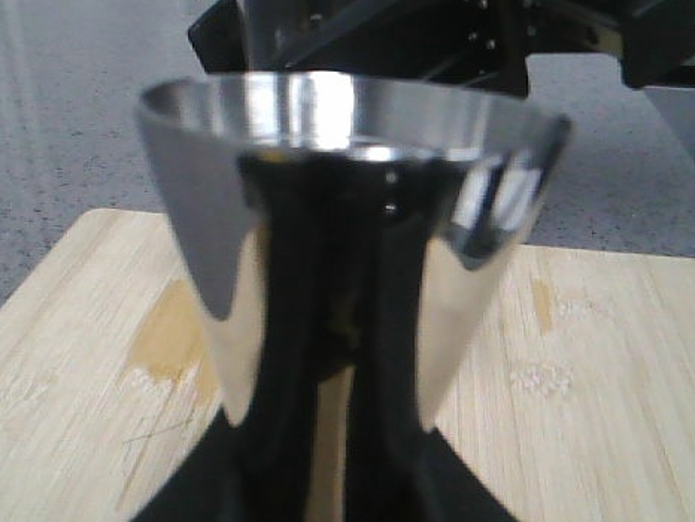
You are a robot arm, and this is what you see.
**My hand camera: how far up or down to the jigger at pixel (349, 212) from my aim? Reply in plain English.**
0.053 meters up.

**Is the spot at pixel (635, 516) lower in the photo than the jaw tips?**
Yes.

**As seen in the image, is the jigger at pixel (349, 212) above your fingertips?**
Yes.

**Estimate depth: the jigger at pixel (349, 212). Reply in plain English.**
0.059 meters.

